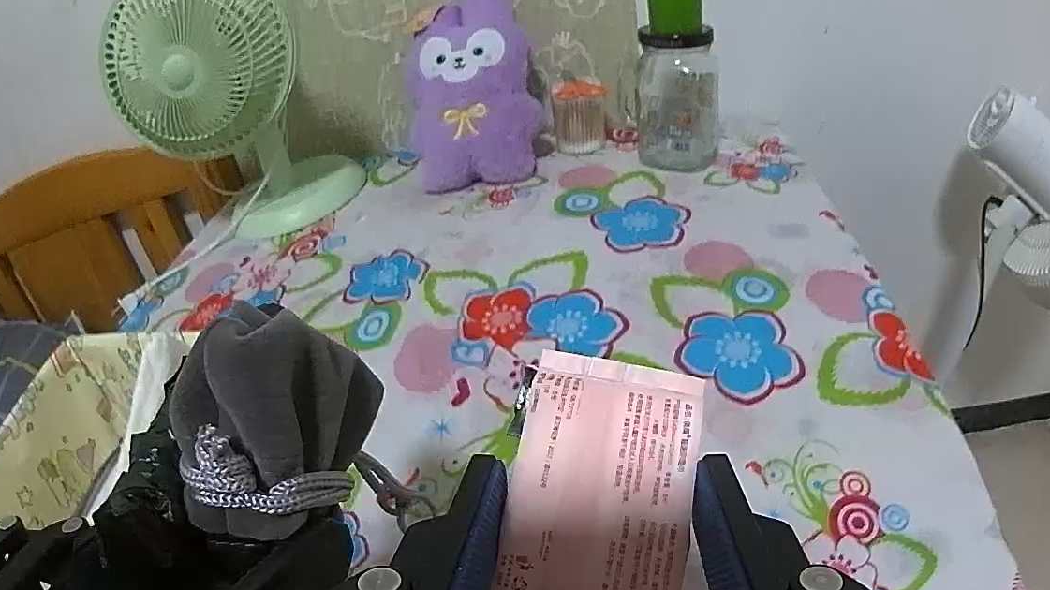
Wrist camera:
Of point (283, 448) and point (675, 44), point (675, 44) is lower.
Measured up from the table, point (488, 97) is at 8.8 centimeters.
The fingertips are 14.1 centimeters off the table.
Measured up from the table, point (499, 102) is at 8.1 centimeters.
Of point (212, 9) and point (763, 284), point (763, 284) is lower.
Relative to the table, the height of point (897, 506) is 0.0 centimeters.
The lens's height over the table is 25.2 centimeters.
